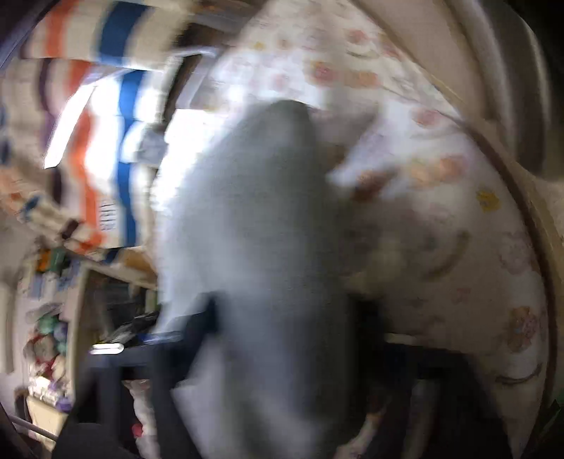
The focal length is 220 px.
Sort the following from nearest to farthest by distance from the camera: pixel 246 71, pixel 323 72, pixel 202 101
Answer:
pixel 323 72 < pixel 246 71 < pixel 202 101

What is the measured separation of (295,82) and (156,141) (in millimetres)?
330

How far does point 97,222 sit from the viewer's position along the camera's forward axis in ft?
1.544

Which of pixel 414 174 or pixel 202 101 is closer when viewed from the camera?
pixel 414 174

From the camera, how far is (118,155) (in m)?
0.388

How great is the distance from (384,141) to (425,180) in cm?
5.4

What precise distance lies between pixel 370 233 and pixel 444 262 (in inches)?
2.35

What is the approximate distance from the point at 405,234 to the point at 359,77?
0.169m

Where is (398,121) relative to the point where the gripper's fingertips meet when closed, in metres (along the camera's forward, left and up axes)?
(0.015, -0.098, 0.135)

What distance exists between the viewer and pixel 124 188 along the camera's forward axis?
17.41 inches

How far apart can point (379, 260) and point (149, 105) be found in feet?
1.552

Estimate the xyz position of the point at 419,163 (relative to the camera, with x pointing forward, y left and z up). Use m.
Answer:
(0.125, -0.099, 0.053)

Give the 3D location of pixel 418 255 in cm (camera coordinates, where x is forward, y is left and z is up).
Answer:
(11.6, -8.6, -1.2)

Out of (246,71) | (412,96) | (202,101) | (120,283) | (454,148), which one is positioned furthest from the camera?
(120,283)

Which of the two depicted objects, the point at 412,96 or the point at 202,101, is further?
the point at 202,101

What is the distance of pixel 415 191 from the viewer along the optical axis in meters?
0.125

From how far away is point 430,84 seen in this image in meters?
0.121

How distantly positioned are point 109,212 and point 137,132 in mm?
302

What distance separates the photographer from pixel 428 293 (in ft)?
0.343

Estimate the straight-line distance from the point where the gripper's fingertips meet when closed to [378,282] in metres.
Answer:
0.065

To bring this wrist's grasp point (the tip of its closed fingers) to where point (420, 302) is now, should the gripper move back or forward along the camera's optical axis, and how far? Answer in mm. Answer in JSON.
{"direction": "back", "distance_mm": 22}

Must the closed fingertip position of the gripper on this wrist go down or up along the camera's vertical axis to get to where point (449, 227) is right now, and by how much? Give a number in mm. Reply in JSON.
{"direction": "up", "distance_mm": 42}

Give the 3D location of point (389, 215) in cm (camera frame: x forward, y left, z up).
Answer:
(13.8, -7.6, 1.5)

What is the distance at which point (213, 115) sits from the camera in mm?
294

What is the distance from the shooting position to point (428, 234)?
11.3 cm

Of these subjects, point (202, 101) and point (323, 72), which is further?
point (202, 101)

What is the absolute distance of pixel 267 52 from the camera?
203mm
